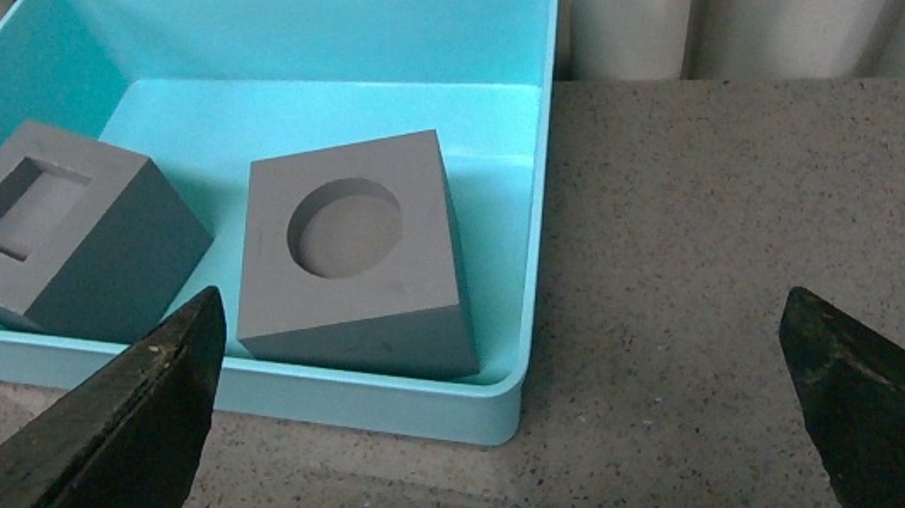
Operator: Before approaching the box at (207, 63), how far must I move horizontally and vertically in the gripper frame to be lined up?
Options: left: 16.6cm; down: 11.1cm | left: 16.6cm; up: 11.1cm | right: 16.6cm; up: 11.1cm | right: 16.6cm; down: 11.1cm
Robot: left: 16.6cm; down: 11.1cm
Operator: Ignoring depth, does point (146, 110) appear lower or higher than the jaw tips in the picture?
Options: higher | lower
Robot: higher
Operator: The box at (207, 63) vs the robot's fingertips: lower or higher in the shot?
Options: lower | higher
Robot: higher
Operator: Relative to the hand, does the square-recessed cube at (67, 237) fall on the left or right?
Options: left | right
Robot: left
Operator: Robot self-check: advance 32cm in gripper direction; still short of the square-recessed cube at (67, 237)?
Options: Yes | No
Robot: No
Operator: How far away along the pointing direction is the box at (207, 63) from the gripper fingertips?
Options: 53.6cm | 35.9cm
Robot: 35.9cm
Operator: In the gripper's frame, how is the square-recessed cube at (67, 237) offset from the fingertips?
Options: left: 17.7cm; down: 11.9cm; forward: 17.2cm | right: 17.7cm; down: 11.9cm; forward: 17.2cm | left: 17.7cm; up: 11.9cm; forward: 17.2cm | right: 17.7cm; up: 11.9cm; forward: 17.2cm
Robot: left: 17.7cm; down: 11.9cm; forward: 17.2cm
